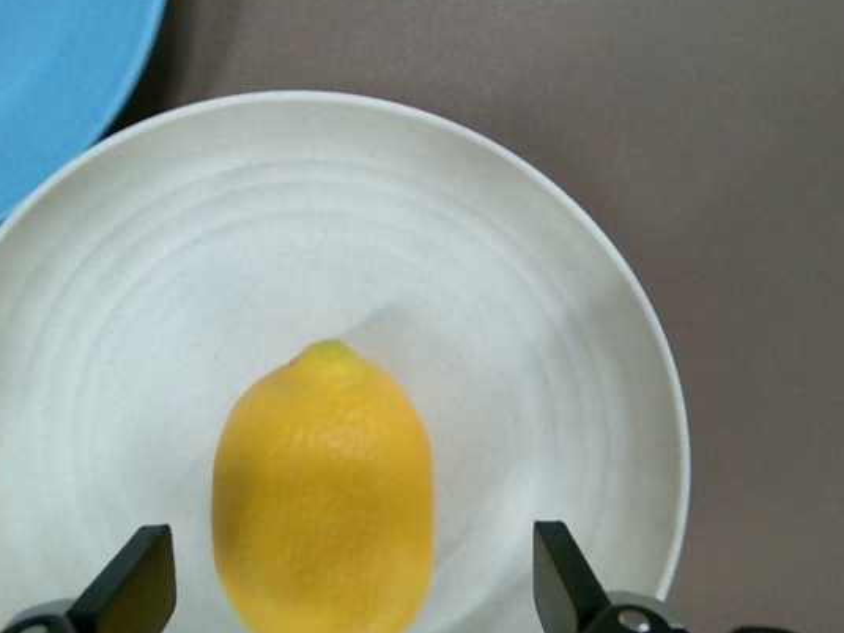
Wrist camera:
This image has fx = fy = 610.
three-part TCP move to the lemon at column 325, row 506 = 0.7 cm left; 1.2 cm up; 1.0 cm back.
